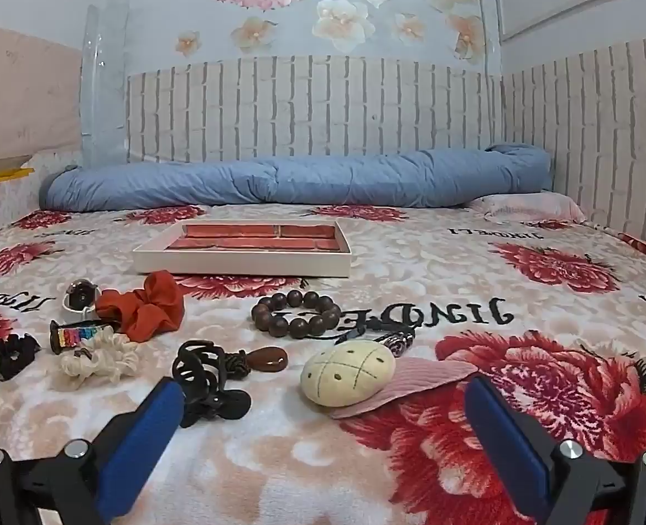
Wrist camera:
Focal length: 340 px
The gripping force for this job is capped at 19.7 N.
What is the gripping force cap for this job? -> 19.7 N
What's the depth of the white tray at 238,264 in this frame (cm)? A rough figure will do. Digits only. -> 47
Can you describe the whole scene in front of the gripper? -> A bed with a floral-patterned cover has small accessories spread over it, including scrunchies, a beaded bracelet and dark hair ties. A shallow open box sits behind them, and a long blue roll of bedding lies at the back near a striped wall. Two blue-padded gripper fingers reach in from the bottom corners.
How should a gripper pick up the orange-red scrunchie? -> Pinch a fold of its soft fabric gently and lift it straight up so it doesn't drag its neighbours along.
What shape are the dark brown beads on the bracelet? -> The beads are round, like little balls.
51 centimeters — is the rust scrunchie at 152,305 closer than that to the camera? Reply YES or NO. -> YES
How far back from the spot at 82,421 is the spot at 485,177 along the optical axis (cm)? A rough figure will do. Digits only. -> 86
